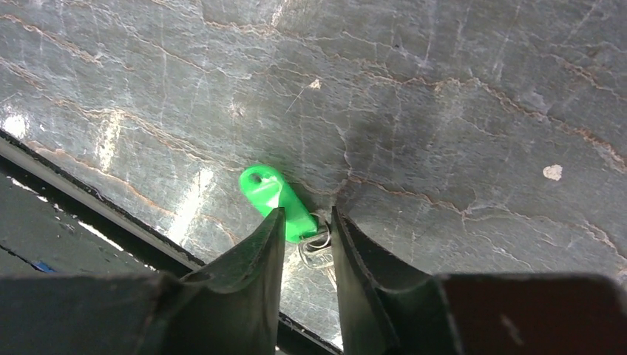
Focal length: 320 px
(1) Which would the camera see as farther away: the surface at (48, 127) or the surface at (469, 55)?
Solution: The surface at (48, 127).
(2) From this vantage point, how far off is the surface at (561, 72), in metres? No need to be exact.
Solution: 0.11 meters.
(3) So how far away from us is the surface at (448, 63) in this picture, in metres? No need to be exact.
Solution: 0.11 meters.
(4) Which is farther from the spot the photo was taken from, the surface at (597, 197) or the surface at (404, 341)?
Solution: The surface at (597, 197).
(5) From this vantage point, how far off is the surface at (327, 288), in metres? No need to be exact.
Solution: 0.17 meters.
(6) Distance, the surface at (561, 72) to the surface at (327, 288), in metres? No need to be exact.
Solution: 0.14 meters.
